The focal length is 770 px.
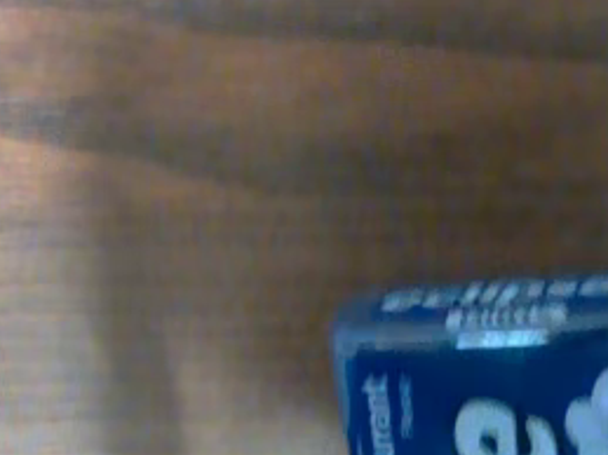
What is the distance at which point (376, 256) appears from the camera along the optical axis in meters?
0.10

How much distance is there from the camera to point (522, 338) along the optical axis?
0.252 feet

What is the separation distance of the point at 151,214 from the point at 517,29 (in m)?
0.05

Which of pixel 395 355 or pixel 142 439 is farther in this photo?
pixel 142 439

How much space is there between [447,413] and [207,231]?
4.4 centimetres

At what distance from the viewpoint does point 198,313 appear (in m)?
0.11

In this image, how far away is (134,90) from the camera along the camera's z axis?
107 millimetres

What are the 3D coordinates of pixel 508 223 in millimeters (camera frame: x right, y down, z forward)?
(27, -1, 98)

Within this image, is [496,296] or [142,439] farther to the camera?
[142,439]

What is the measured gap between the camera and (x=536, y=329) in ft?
0.25

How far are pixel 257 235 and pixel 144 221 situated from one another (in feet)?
0.05

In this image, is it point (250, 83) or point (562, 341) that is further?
point (250, 83)

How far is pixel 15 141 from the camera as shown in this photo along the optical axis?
11.1cm

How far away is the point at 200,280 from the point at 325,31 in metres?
0.04

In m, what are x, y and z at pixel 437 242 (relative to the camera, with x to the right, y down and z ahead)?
(0.018, 0.002, 0.100)

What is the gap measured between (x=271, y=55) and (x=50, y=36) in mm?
29

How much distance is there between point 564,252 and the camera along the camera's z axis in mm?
97

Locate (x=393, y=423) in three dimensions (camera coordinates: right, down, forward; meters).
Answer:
(0.010, 0.021, 0.081)

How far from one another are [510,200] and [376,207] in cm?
1.8

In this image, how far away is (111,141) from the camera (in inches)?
4.27

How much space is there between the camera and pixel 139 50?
0.348 ft
